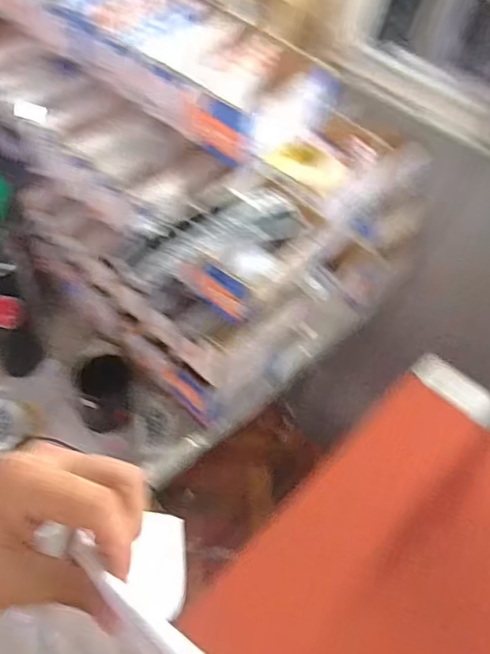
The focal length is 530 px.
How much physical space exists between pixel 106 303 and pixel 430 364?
47.1 centimetres

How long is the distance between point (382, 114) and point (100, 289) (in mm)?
544

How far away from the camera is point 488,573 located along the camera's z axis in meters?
0.717

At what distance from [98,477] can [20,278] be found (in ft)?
2.066

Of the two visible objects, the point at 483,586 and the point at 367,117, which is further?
the point at 367,117

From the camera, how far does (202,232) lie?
1.974 ft

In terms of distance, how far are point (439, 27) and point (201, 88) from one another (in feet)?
1.773

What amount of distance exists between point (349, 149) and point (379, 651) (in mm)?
721

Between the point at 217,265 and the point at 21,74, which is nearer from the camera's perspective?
the point at 217,265

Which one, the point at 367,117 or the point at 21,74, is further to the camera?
the point at 367,117

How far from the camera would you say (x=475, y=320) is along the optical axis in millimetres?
935

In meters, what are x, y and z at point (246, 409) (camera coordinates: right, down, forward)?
(0.000, 0.142, 0.869)

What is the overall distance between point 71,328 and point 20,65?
42.3 cm

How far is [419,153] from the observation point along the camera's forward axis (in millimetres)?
933

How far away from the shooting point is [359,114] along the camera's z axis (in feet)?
3.134

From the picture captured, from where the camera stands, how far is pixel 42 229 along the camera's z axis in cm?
77.7

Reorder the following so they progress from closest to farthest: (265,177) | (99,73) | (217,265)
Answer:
1. (217,265)
2. (265,177)
3. (99,73)

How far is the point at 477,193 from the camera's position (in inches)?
34.73

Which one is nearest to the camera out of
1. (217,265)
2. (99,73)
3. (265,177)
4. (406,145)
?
(217,265)

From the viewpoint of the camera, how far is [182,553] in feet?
1.325

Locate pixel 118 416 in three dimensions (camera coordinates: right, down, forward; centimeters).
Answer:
(-19.7, 14.3, 79.8)

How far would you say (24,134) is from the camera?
705mm

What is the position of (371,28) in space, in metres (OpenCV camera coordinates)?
(0.206, -0.491, 1.000)
